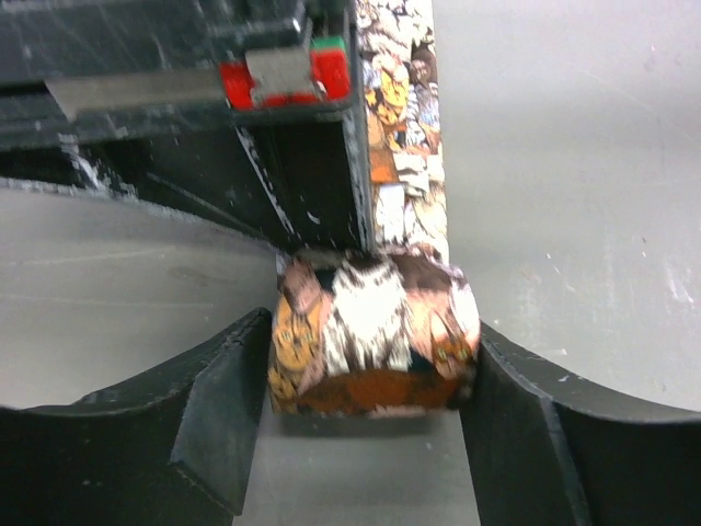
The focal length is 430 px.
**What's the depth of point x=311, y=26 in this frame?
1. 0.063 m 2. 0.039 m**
1

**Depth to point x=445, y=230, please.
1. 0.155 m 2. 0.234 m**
1

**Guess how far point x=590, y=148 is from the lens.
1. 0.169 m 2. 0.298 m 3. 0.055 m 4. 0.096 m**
1

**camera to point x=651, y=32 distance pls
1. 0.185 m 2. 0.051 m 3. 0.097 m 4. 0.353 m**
1

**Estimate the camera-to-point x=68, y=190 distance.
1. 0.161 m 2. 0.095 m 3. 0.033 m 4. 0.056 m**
2

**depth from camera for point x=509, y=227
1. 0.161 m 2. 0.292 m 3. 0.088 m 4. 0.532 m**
1

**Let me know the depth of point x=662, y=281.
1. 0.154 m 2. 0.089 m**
1

